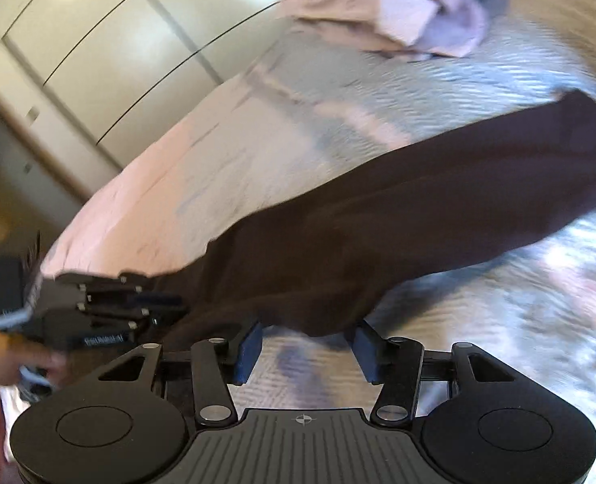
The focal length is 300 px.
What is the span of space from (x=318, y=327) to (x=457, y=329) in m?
0.073

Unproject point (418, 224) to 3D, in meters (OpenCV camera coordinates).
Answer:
(0.064, -0.010, 0.152)

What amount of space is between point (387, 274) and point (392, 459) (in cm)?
10.6

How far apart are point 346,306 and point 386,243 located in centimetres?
3.9

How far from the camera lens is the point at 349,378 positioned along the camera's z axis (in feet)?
0.491

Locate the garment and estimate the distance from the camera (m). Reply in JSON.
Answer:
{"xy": [425, 225], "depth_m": 0.149}

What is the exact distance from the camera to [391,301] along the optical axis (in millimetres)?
146

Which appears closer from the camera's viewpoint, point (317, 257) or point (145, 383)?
point (145, 383)

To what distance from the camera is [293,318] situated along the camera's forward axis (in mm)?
160

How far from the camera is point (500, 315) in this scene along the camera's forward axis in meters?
0.123

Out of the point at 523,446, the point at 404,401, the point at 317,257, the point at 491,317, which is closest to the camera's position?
the point at 523,446

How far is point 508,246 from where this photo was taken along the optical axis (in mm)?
132

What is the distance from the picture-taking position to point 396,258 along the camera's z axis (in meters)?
0.143

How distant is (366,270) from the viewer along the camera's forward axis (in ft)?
0.493

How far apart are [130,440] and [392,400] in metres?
0.058

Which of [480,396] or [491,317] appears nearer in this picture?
[480,396]

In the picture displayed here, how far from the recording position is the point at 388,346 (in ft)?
0.313

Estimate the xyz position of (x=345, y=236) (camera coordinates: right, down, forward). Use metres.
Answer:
(0.027, -0.003, 0.169)
